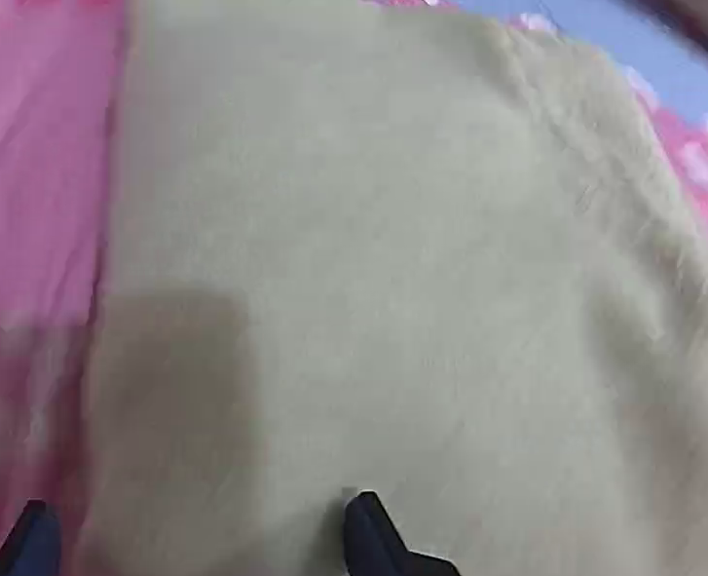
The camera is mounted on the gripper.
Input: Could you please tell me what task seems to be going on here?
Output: The gripper seems to be handling or folding a piece of cloth.
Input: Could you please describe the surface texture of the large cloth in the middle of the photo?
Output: Soft and slightly fuzzy
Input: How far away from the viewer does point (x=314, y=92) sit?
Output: 19.1 cm
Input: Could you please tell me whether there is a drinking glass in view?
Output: No, there isn't.
